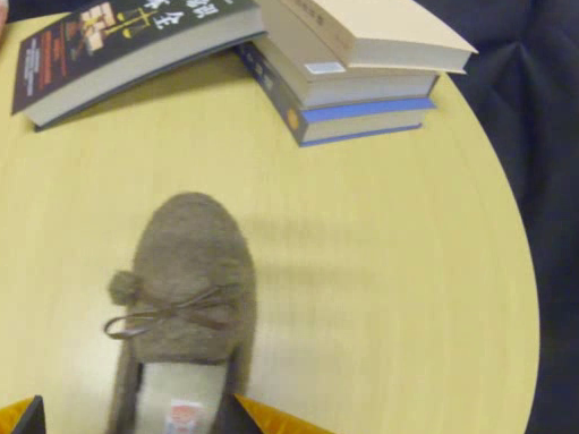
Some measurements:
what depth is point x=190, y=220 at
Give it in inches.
approx. 8.6 inches

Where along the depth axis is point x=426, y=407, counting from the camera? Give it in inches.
approx. 10.3 inches

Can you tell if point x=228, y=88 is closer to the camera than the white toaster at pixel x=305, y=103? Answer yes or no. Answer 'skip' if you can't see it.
skip

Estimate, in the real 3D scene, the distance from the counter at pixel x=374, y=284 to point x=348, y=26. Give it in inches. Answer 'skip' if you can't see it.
approx. 9.9 inches

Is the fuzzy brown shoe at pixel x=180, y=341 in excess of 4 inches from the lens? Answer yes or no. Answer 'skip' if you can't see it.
yes

